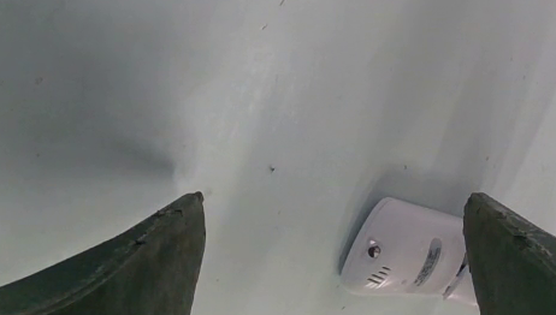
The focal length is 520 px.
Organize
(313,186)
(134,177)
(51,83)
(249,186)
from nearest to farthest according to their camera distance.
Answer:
(51,83), (134,177), (249,186), (313,186)

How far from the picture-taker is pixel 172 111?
0.149 meters

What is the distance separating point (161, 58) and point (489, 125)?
0.633 feet

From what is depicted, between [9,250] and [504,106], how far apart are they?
239 millimetres

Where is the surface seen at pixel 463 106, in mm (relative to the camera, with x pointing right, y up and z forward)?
(92, 25, 245)

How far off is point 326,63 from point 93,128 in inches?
3.11

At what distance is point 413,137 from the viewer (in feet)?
0.747

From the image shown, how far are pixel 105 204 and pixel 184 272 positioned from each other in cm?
3.2

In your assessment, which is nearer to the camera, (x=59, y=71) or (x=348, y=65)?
(x=59, y=71)

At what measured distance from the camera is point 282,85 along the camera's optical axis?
16.9 cm

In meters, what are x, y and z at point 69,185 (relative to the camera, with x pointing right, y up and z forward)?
(-0.053, -0.007, 0.139)

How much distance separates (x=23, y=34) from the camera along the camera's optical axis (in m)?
0.119

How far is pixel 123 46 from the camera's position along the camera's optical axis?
133mm

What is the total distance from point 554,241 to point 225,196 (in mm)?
103

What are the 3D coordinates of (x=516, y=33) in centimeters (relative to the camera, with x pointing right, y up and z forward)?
(12.2, 6.4, 24.9)

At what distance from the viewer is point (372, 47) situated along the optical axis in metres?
0.188

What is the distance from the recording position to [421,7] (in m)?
0.197

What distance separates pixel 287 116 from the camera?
17.6 centimetres

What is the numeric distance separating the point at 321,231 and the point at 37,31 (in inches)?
5.12

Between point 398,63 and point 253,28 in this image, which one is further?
point 398,63

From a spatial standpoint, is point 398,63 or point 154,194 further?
point 398,63

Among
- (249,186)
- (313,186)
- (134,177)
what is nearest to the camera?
(134,177)

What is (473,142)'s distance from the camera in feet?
0.868
